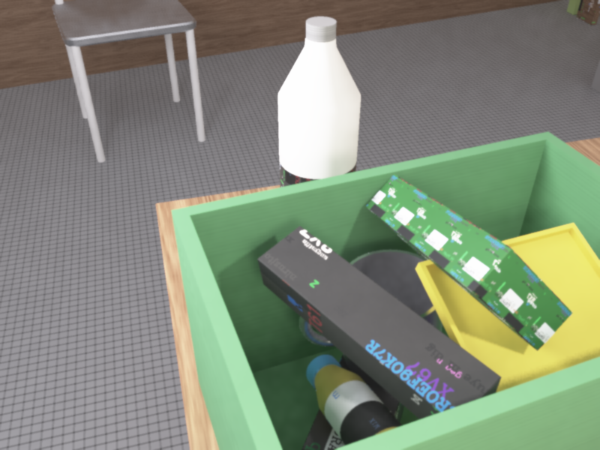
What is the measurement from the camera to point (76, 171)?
212.7 centimetres

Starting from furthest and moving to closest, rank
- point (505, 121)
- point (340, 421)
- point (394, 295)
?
point (505, 121), point (394, 295), point (340, 421)

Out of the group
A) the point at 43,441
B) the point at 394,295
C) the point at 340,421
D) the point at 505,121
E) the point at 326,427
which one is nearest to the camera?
the point at 340,421

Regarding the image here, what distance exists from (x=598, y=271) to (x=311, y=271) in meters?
0.248

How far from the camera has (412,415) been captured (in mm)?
586

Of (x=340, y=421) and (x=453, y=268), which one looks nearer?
(x=453, y=268)

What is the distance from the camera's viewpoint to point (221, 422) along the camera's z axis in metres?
0.476

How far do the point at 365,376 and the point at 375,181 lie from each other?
0.566ft

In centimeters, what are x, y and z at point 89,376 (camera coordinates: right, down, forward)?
(-49.6, 35.6, 140.6)

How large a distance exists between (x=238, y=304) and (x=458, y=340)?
210 mm

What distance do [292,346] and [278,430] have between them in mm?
89

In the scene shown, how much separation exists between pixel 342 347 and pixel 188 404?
8.98 inches

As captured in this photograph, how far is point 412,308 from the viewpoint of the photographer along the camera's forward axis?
56.7 cm

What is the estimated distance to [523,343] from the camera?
1.519 ft

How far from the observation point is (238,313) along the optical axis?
569 millimetres

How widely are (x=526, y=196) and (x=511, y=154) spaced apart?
0.065m

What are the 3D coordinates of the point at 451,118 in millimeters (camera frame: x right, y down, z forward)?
(625, -437, 2454)

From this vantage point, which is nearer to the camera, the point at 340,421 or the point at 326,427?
the point at 340,421

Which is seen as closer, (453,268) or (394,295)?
(453,268)

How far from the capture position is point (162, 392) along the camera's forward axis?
53.89 inches

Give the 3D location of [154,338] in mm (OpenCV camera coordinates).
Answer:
(-367, 286, 1499)

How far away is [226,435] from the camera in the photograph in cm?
45.8

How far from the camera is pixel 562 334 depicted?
1.546 ft
